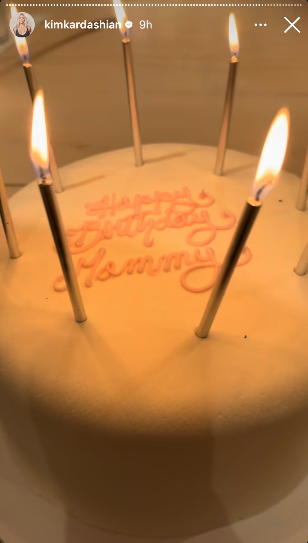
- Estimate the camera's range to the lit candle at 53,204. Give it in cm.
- 32.6 centimetres.
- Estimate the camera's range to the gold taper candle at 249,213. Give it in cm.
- 30.8 centimetres.
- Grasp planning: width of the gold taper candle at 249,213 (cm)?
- 0.6 centimetres.
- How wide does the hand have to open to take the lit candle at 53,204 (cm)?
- 0.6 centimetres.
